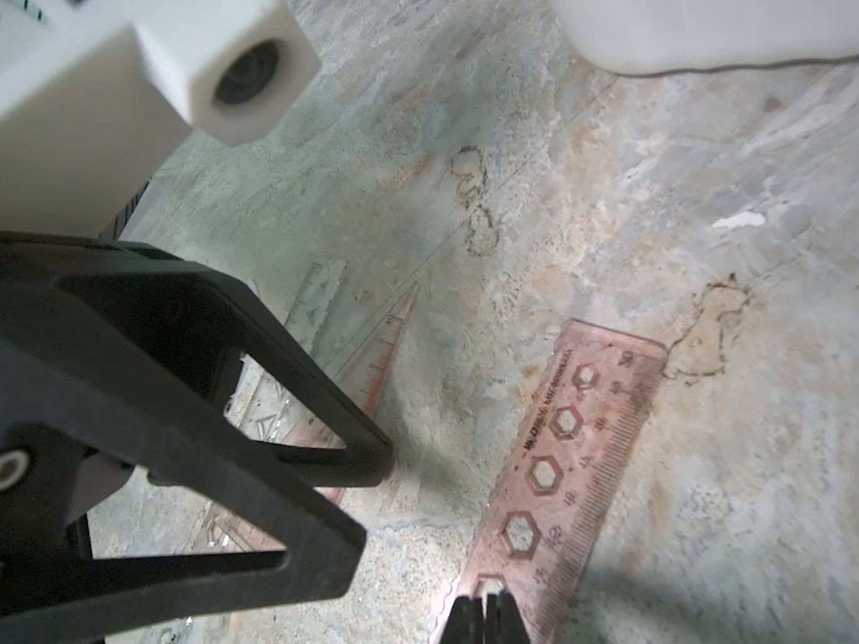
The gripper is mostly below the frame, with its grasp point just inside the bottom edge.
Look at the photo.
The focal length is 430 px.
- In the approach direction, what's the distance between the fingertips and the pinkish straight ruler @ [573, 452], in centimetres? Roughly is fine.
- around 3 cm
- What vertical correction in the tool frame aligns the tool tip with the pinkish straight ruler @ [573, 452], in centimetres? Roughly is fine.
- 2 cm up
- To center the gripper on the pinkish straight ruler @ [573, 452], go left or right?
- right
